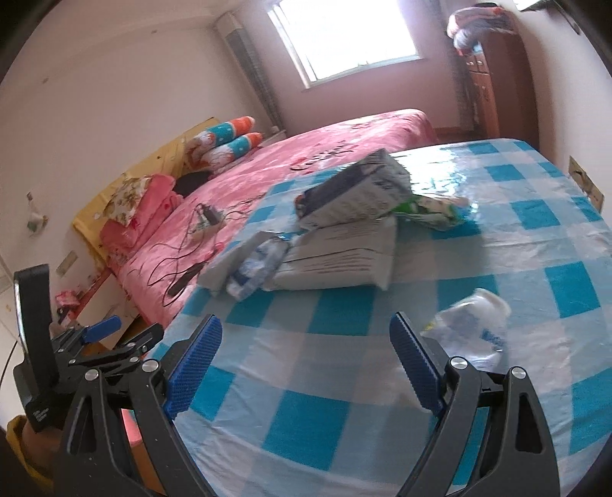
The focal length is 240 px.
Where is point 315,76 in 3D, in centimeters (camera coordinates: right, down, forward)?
(8.7, -215.2, 228.6)

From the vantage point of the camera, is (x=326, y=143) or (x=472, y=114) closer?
(x=326, y=143)

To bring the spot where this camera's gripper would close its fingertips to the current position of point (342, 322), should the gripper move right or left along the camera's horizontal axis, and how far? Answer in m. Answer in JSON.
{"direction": "right", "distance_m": 0.029}

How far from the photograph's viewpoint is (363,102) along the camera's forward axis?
218.3 cm

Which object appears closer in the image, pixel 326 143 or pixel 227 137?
pixel 326 143

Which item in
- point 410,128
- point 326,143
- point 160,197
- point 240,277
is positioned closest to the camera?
point 240,277

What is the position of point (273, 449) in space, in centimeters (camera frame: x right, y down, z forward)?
(-2.6, 14.6, 12.8)

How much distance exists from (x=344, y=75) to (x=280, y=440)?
9.434 ft

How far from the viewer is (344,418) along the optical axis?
0.134 metres

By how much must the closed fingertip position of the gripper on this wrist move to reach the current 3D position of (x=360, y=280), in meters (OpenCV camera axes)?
(0.043, -0.013, 0.066)

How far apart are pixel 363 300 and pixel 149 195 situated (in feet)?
5.702

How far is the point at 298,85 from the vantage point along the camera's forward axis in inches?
92.47

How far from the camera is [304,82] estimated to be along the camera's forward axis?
7.544 ft

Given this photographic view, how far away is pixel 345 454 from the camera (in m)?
0.111

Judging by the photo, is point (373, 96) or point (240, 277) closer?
point (240, 277)

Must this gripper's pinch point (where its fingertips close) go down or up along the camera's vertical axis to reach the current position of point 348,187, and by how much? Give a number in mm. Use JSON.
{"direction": "up", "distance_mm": 99}

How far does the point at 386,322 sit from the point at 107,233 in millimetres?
1922

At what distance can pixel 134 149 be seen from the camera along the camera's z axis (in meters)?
1.636

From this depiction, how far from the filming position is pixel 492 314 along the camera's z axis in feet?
0.392

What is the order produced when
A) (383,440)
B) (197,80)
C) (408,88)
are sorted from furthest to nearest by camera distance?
(197,80)
(408,88)
(383,440)

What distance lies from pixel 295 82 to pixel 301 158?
2.078 metres

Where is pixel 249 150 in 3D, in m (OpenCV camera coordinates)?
(-0.563, -0.990, 2.082)

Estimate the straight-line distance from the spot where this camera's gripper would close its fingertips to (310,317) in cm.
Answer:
9.4

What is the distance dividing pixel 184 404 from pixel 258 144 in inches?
95.13

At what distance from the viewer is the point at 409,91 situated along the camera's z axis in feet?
6.070

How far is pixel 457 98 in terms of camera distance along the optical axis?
1.604 metres

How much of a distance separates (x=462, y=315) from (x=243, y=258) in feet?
0.846
